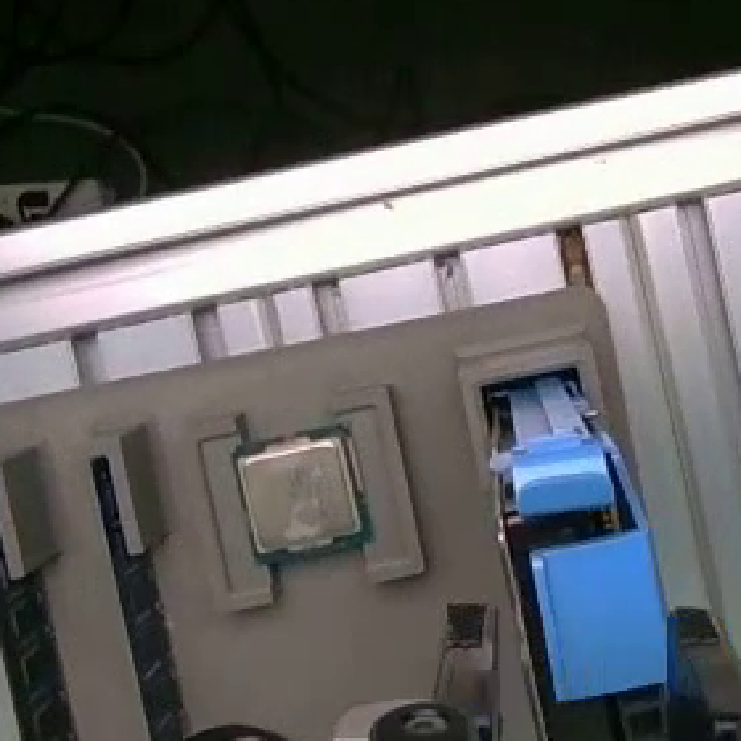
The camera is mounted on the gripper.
grip width for the processor chip at x=295, y=480 = 3.4 centimeters
the processor chip at x=295, y=480 distance from lens = 31.6 centimeters
